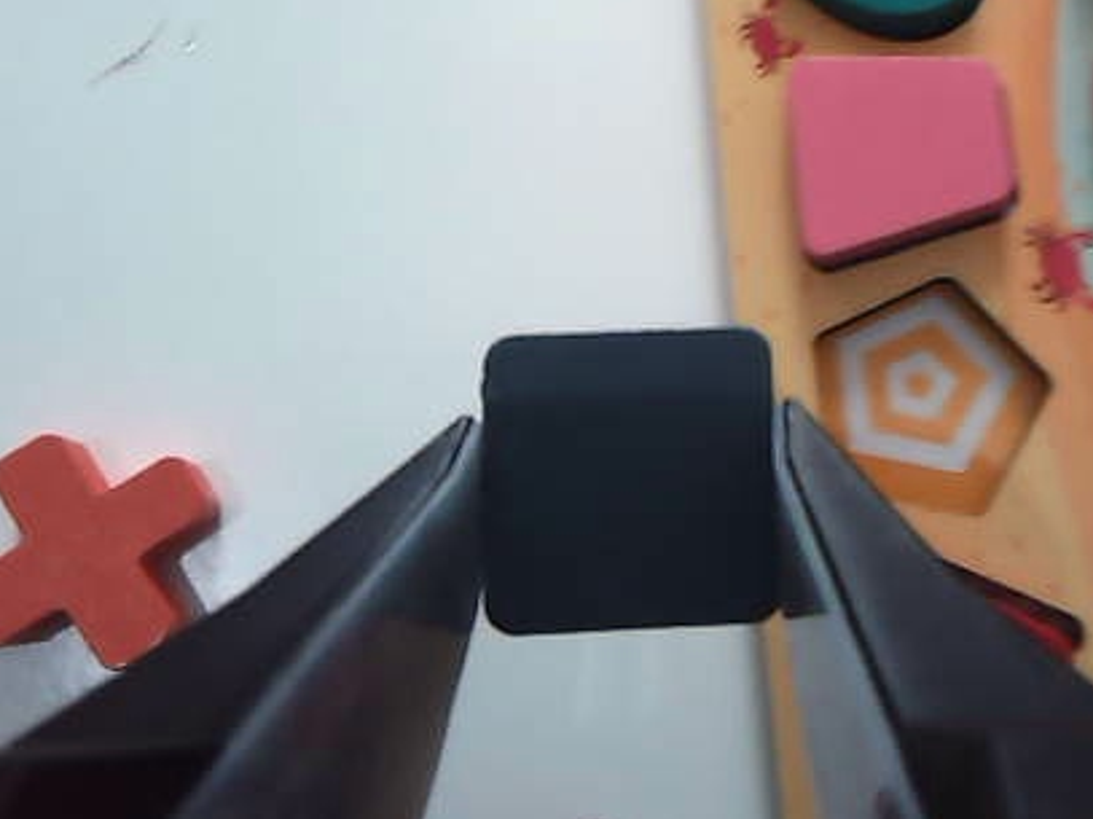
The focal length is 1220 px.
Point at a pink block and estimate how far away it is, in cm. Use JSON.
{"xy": [903, 140], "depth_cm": 20.5}
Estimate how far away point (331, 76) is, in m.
0.218
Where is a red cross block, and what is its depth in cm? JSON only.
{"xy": [89, 562], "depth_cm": 17.9}
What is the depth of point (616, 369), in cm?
10.7
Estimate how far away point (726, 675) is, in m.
0.205
